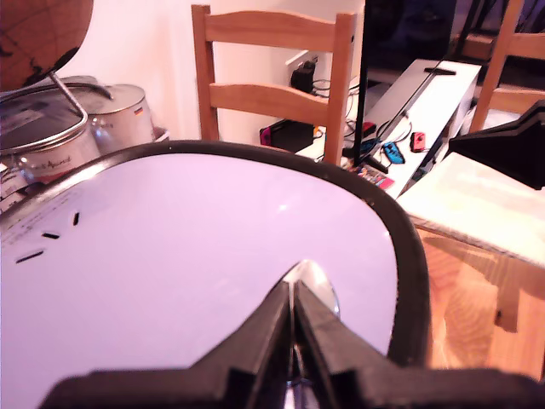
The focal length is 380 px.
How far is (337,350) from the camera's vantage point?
0.085 metres

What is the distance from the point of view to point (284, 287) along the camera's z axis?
0.124 m

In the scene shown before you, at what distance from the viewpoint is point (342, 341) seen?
0.089 meters

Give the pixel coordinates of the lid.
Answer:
[188, 272]

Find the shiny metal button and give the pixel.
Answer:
[317,284]

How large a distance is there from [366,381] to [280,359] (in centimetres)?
5.2

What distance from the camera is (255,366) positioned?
7.9 cm

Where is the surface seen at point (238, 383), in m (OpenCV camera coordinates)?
(-0.006, 0.029, 0.061)

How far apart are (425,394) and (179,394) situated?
34 millimetres

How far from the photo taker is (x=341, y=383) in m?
0.067

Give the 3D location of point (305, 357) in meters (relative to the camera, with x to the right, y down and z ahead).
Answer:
(0.008, 0.042, 0.104)

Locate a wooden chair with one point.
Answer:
(272, 76)

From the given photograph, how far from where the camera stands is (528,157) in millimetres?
373

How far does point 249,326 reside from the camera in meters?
0.098

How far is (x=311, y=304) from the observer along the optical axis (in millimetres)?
110

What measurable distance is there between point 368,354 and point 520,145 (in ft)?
1.240
